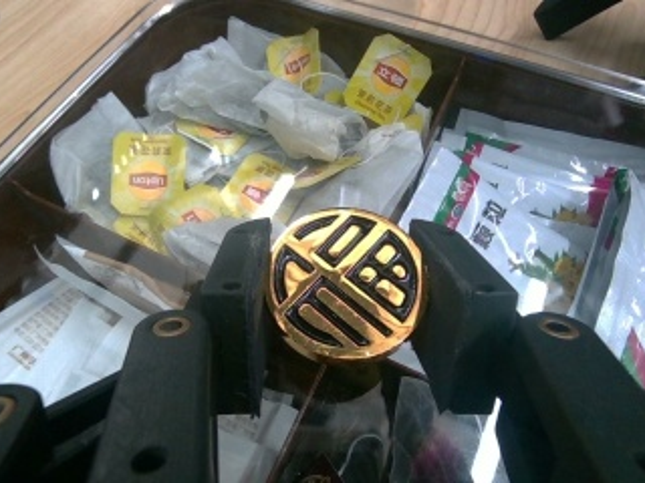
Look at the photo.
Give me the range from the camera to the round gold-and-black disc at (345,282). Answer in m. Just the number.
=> 0.090
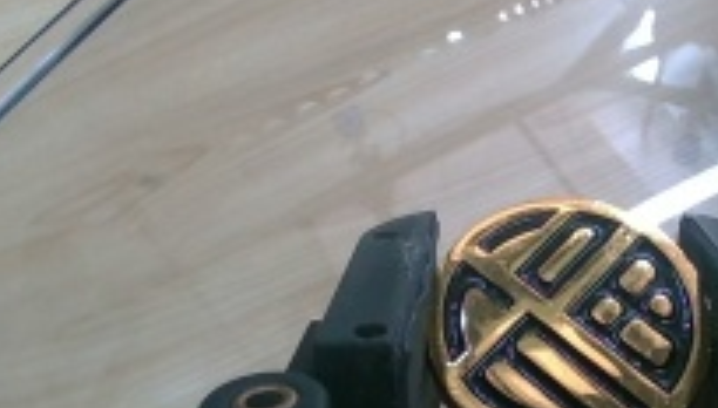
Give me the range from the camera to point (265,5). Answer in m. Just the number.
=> 0.339
